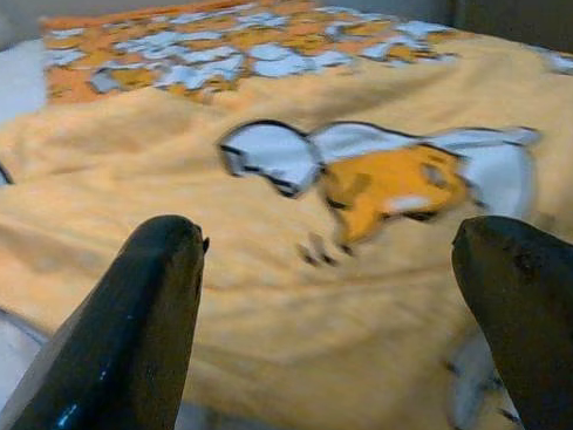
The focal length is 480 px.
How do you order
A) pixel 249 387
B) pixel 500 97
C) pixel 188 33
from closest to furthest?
pixel 249 387
pixel 500 97
pixel 188 33

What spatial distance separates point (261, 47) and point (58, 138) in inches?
21.13

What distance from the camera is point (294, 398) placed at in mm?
364

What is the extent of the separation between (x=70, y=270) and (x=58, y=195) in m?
0.085

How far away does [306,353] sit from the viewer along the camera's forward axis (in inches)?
14.48

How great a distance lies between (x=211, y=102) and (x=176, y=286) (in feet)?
1.988

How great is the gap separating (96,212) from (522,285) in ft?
1.230

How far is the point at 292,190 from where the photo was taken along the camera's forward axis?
0.433 meters

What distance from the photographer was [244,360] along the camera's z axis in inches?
13.96

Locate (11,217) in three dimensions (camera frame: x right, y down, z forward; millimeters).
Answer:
(-221, 2, 388)

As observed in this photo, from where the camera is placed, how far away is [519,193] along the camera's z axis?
0.460m

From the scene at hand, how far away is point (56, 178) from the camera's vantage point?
1.445 feet

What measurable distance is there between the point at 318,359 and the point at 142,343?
322mm

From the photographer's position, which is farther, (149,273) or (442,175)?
(442,175)

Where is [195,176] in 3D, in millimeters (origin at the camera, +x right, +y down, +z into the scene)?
(-87, -37, 455)

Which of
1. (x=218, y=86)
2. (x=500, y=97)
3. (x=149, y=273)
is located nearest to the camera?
(x=149, y=273)

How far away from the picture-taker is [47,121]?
1.598 feet

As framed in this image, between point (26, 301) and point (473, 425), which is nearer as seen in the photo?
point (26, 301)

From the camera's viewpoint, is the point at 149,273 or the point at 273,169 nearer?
the point at 149,273

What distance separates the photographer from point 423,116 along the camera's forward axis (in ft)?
1.814

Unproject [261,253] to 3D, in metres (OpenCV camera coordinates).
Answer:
(-0.020, 0.031, 0.389)

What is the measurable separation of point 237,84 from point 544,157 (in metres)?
0.447

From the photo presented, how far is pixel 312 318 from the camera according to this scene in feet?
1.230
